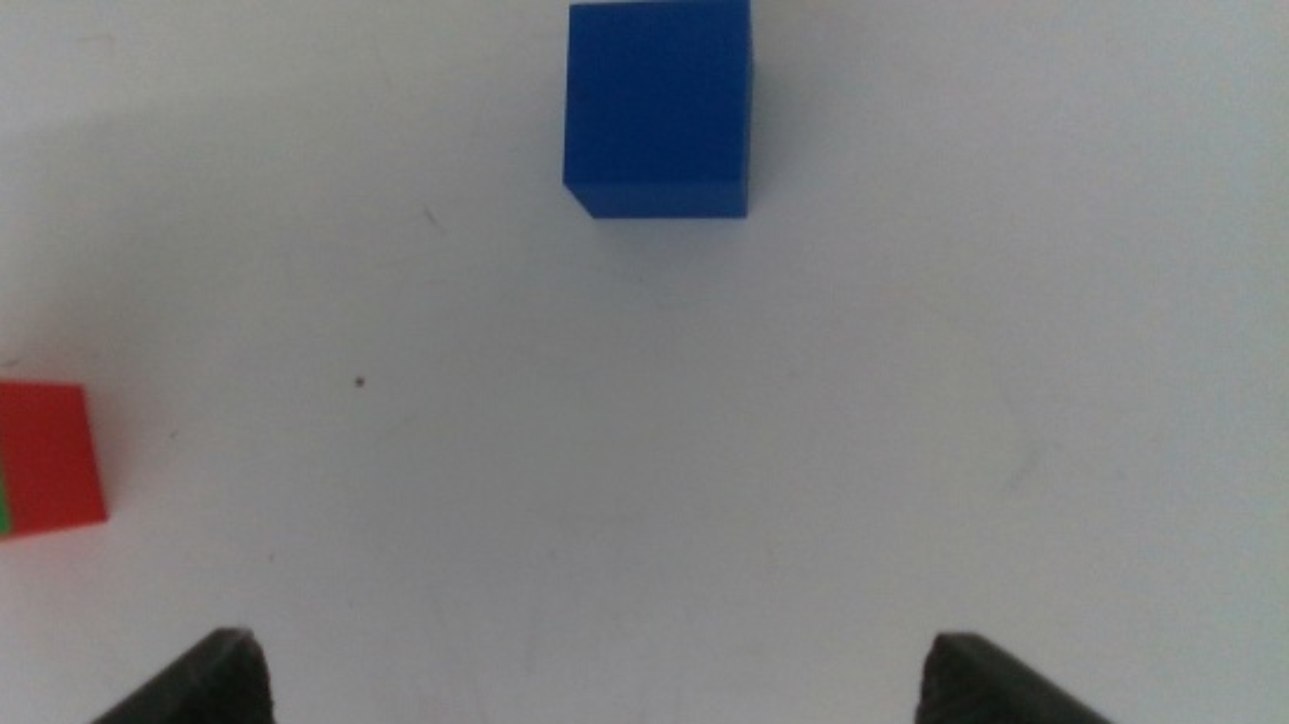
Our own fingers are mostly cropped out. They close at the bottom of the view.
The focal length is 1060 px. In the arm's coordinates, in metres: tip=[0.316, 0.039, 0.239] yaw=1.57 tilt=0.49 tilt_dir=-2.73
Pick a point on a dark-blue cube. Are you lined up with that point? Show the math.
Dark-blue cube: at (659, 55)
Going straight down, the gripper lands at: (704, 598)
Offset right in the image ~ -0.006 m
Offset up in the image ~ 0.149 m
Image right, in the arm's axes = (cos(yaw), sin(yaw)) = (cos(1.57), sin(1.57)) = (0.001, 1.000)
Image up, in the arm's axes = (-sin(yaw), cos(yaw)) = (-1.000, 0.001)
Move = offset right * image right + offset up * image up = -0.006 * (0.001, 1.000) + 0.149 * (-1.000, 0.001) = (-0.149, -0.006) m
New position = tip + move = (0.316, 0.039) + (-0.149, -0.006) = (0.167, 0.033) m
Distance to move = sqrt((-0.149)**2 + (-0.006)**2) = 0.149 m
Lined up (within 0.02 m)? 0.149 >= 0.02, so no
